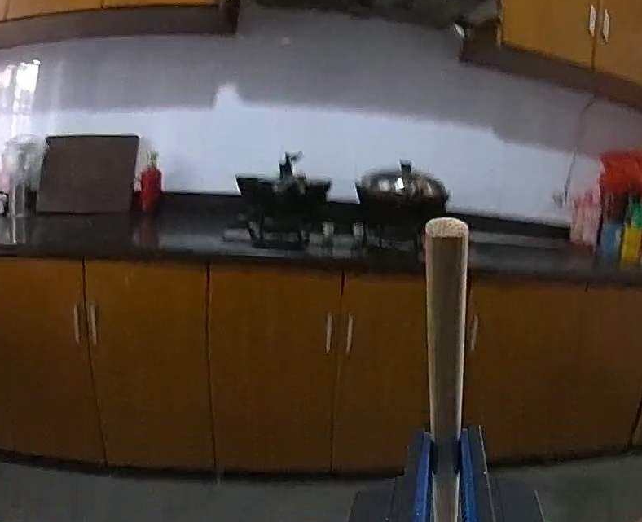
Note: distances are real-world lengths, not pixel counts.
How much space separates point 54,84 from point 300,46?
1020mm

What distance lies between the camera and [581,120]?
1.937 meters

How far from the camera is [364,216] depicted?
67.06 inches

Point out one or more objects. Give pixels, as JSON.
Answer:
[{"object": "wooden chopstick", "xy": [447, 324]}]

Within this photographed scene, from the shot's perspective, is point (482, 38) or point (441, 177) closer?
point (482, 38)

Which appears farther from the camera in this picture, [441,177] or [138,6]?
[441,177]

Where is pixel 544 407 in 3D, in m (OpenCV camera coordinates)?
(0.759, 0.504, 1.556)

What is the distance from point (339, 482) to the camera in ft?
5.115

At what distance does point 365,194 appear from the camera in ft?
5.377

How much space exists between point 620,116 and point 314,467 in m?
1.966

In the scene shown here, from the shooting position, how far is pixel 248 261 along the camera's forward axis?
4.531ft

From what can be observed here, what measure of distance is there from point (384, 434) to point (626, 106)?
178.6 cm

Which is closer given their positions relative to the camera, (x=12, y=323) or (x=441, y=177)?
(x=12, y=323)

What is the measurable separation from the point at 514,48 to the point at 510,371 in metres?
1.106

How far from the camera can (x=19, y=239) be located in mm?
1371

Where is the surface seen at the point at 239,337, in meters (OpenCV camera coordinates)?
(-0.236, 0.212, 1.421)

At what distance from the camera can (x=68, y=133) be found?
5.932 ft

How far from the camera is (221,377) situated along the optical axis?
144.3cm
